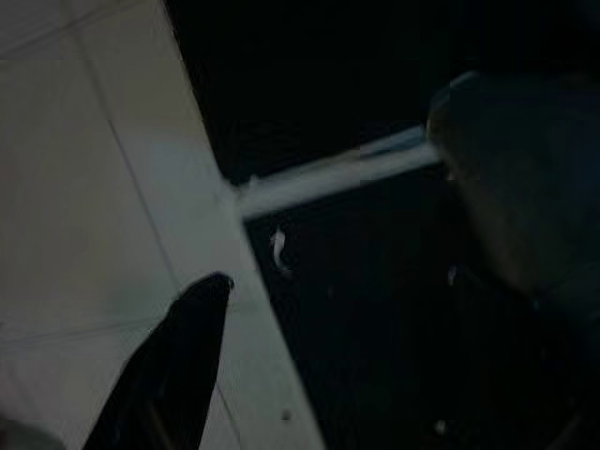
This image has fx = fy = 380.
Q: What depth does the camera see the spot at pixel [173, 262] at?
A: around 74.8 cm
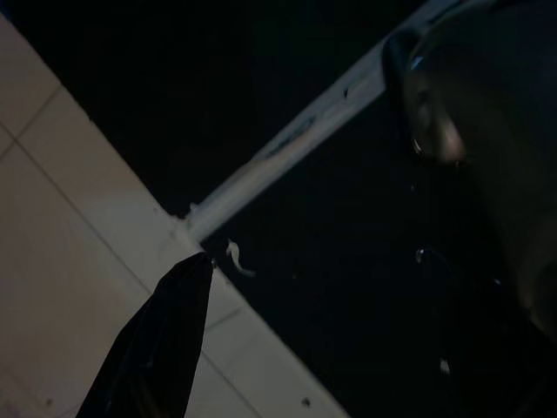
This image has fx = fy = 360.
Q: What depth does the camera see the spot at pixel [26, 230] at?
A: around 85.3 cm
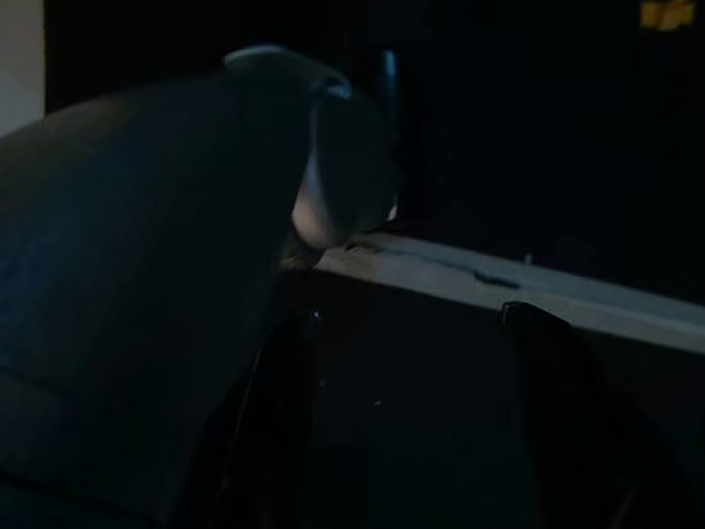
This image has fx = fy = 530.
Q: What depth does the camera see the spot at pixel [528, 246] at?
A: around 59.6 cm
